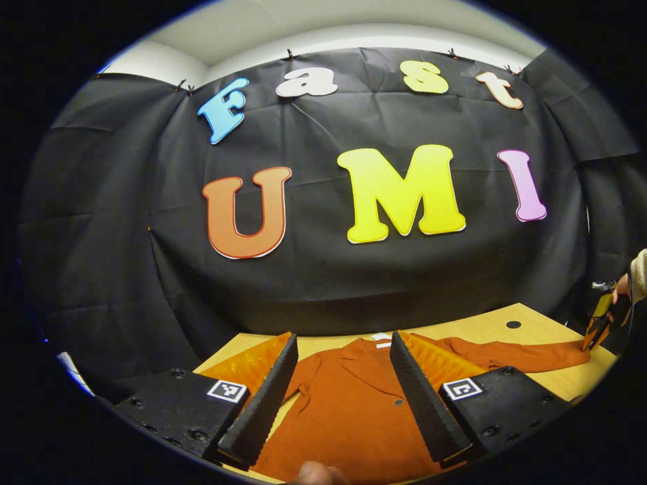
Query: Assess if the point at column 265, row 122 is at a larger distance from the camera than the point at column 513, row 337.
Result: Yes.
Query: Guess how far the point at column 466, row 256 is from the lens. (in inches)
Result: It's about 21.1 in away.
Query: What is the Euclidean distance between the point at column 284, row 106 and the point at column 513, row 337? (in inches)
Result: approx 44.5 in
Query: Please tell me the depth of the point at column 406, row 297 as seen from the camera. (in inches)
Result: That's 23.0 in.
Query: Range to the point at column 360, row 212? (in inches)
Result: 22.6 in from the camera.
Query: How far is the point at column 400, row 166 from where the picture was taken? (in inches)
Result: The depth is 21.8 in.
Query: Could you estimate how far the point at column 284, row 106 is from the camera? (in inches)
Result: I'd say 24.8 in.
